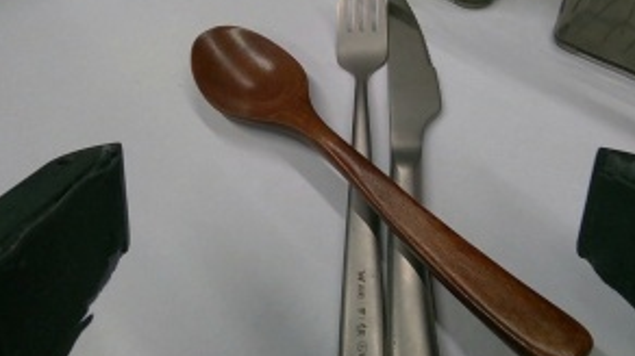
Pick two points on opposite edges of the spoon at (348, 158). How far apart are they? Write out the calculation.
Real span ≈ 17.3 cm
Endpoints: (198, 37), (587, 351)
Apparent span = sqrt((587 - 198)^2 + (351 - 37)^2) = 500 px
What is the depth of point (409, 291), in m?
0.134
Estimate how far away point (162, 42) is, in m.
0.244
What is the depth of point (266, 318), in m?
0.141
